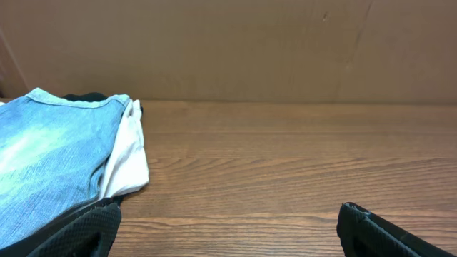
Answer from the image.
Question: Is the denim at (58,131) inside 0.3 metres of the manipulator's finger tips? Yes or no?
Answer: no

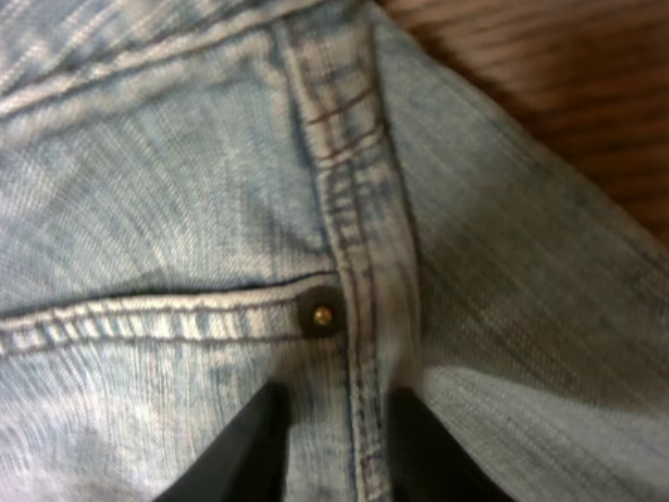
Question: Is the denim inside 0.14 metres of the manipulator's finger tips? Yes or no?
Answer: yes

